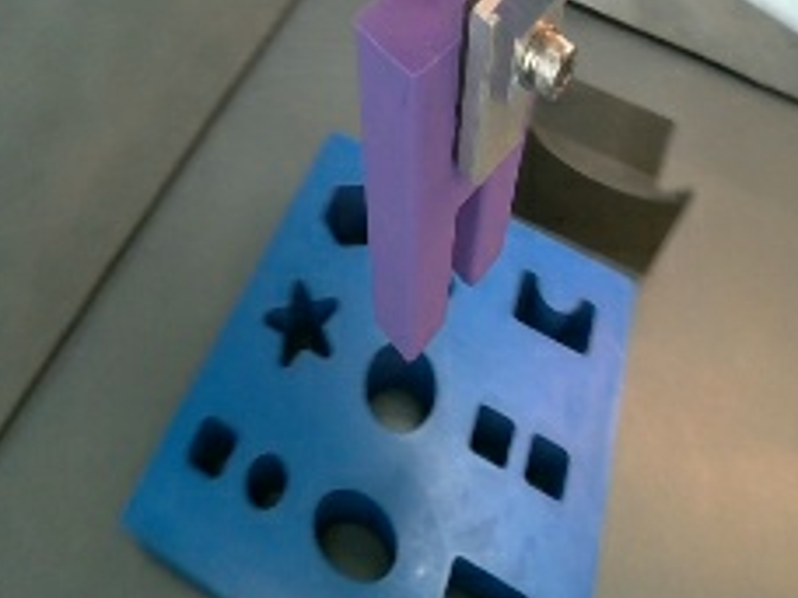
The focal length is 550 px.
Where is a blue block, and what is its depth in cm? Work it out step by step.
Pixel: (495, 501)
Edges: (218, 342), (600, 533)
Size in the image = sqrt((600 - 218)^2 + (533 - 342)^2) = 427 px
Real size ≈ 22.5 cm
Depth = focal length * real size / size in the image = 550 * 22.5 / 427 = 29.0 cm
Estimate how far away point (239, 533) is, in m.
0.272
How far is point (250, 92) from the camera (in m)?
0.483
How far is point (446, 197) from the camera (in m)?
0.157
